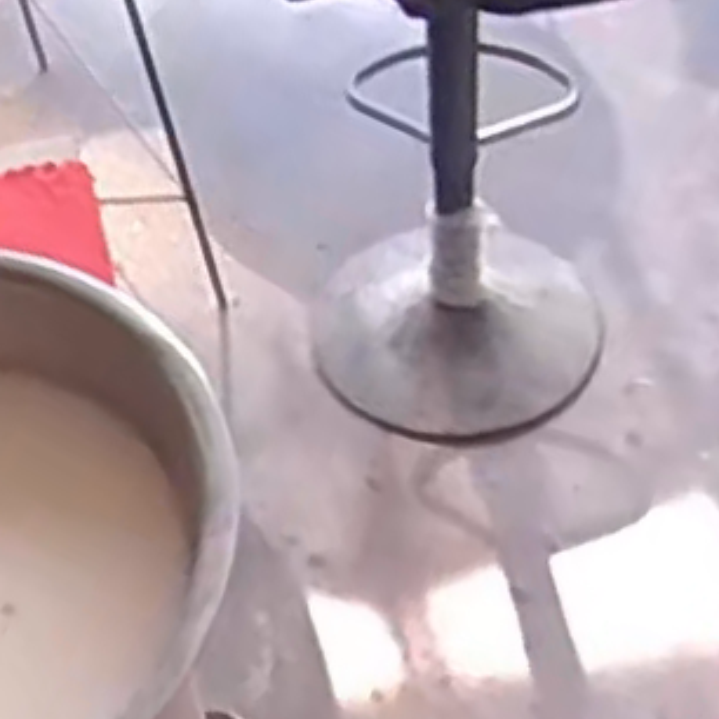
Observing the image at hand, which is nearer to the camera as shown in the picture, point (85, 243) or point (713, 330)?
point (85, 243)

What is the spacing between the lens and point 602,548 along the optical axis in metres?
1.739

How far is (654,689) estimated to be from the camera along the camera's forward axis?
1.624 m

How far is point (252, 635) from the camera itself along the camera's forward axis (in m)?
1.627

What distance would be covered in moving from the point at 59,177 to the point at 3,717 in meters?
0.471

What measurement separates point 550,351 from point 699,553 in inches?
14.11

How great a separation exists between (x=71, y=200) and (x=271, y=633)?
0.758 metres

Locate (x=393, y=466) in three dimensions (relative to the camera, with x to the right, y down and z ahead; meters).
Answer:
(0.043, 0.140, 1.851)

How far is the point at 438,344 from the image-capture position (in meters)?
1.996

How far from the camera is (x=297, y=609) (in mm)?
1688

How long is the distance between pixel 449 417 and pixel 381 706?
1.428ft

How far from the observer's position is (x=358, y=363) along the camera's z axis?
190.2 centimetres

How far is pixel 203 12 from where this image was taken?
9.241 ft

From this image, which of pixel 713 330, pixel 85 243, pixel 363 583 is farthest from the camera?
pixel 713 330

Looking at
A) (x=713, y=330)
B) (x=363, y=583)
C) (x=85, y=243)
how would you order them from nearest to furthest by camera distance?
1. (x=85, y=243)
2. (x=363, y=583)
3. (x=713, y=330)

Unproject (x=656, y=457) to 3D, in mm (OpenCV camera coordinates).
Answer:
(386, 128, 1870)

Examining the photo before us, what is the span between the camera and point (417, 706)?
1.568 metres

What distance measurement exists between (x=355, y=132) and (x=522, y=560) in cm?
65.8

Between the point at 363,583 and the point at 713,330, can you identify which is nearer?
the point at 363,583

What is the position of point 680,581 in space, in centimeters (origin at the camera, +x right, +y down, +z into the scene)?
(38.5, 26.8, 172.5)

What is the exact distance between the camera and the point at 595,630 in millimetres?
1655

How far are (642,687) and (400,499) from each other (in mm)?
387
